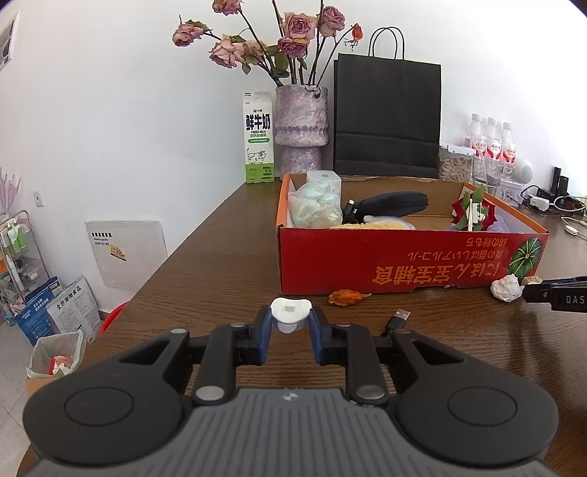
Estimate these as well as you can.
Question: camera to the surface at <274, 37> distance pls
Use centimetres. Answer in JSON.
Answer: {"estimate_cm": 59.0}

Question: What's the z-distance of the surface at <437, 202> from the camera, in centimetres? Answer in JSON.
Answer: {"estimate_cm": 44.2}

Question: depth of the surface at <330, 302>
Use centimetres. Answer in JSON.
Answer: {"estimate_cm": 24.8}

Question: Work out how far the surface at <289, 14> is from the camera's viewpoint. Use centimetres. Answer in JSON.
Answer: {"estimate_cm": 40.1}

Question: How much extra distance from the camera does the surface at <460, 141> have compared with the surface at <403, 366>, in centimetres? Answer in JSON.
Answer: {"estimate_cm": 57.1}

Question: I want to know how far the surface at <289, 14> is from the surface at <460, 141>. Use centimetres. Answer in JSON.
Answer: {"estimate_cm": 57.5}

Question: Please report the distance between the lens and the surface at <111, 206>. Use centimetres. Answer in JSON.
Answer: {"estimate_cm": 88.8}

